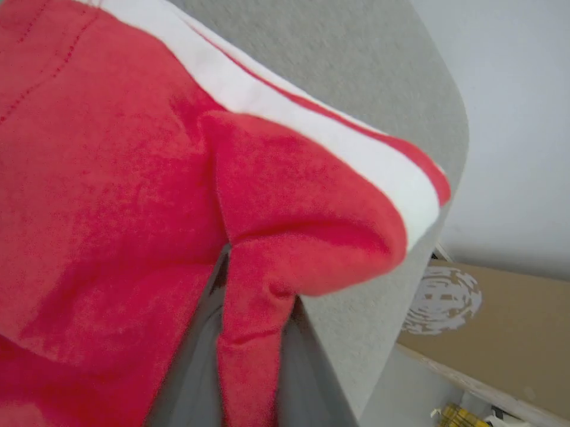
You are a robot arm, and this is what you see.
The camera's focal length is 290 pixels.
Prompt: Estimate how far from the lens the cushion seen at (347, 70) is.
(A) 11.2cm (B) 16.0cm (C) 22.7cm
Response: C

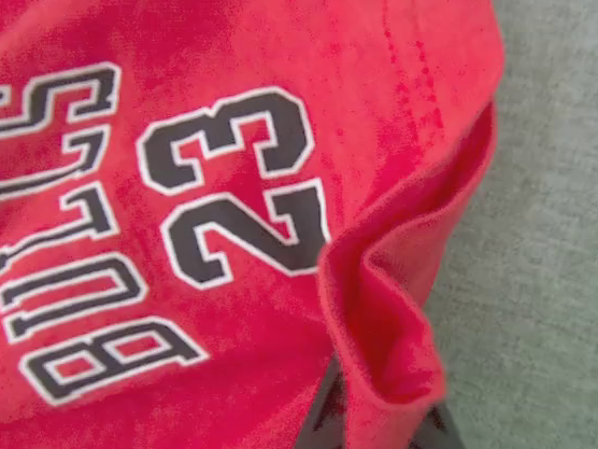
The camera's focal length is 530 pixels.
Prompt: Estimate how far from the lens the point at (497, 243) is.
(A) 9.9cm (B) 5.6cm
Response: A

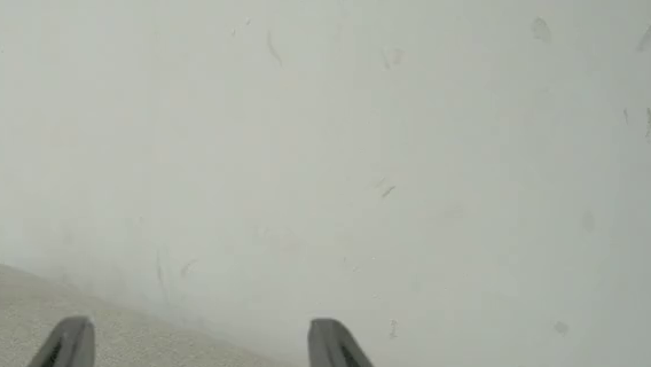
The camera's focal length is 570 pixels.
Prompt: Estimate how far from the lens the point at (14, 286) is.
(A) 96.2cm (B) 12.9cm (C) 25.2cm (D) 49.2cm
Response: D

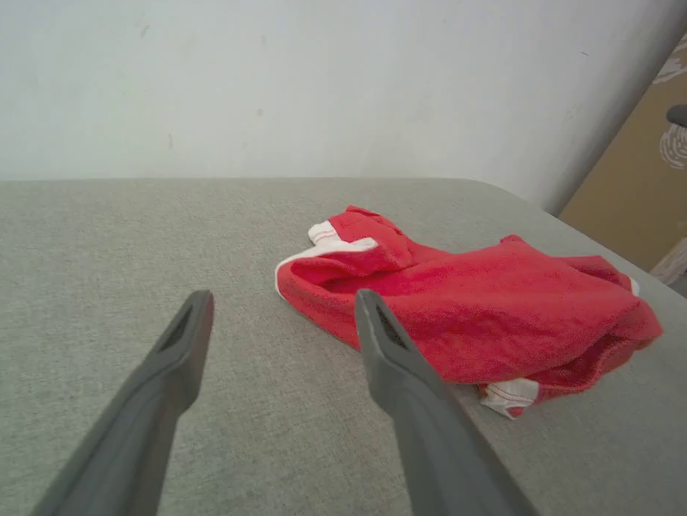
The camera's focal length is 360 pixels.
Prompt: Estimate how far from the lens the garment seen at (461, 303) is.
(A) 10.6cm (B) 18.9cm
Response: B

